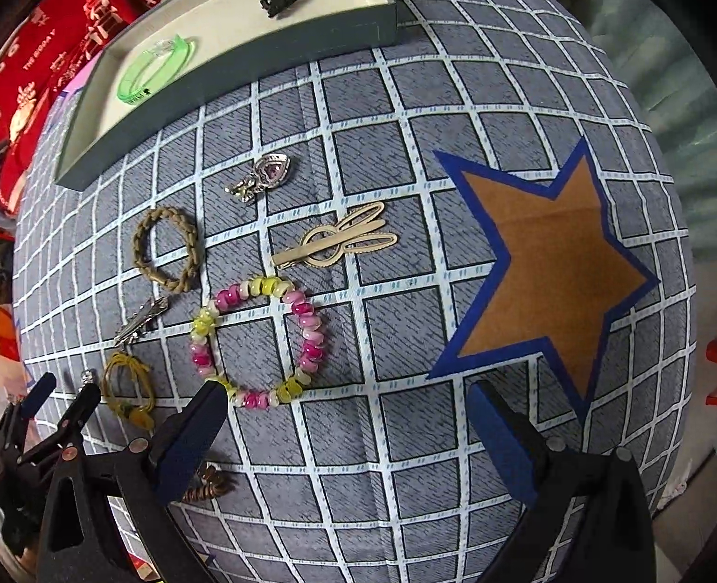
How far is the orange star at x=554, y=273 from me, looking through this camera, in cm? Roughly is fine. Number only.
12

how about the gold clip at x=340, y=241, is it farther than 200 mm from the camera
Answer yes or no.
no

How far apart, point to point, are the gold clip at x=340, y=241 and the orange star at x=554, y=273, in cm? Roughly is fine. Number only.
10

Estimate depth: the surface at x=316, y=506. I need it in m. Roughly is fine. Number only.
0.13

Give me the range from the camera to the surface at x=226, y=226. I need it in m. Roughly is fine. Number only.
0.13

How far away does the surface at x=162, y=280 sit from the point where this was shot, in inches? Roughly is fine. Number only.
5

